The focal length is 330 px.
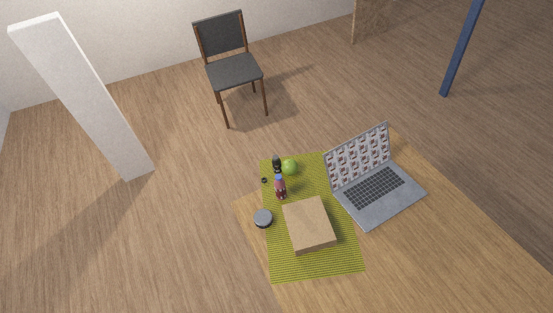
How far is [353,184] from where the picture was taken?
1488mm

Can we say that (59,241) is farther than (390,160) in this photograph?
Yes

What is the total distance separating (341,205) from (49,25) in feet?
5.84

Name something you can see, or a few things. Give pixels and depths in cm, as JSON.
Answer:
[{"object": "can", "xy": [263, 218], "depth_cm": 139.4}, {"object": "laptop", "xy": [370, 178], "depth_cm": 149.6}, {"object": "bottle", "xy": [280, 187], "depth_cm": 140.1}]

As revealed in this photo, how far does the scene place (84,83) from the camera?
202.3cm

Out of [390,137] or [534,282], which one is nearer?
[534,282]

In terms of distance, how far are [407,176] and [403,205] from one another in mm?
160

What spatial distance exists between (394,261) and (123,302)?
5.733ft

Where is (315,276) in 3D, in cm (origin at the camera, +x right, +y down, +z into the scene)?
(15.2, 46.1, 125.4)

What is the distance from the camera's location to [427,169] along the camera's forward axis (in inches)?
59.58

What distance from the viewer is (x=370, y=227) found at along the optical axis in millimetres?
1345

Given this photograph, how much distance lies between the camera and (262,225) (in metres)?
1.38

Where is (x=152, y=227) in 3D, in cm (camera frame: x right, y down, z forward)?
(-92.4, 53.1, 242.1)

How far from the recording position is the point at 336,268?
1.27m

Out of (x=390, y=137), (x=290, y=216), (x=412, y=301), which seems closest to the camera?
(x=412, y=301)

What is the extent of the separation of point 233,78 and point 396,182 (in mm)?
1725

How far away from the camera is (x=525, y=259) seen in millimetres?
1220

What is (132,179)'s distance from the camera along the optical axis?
2.73m
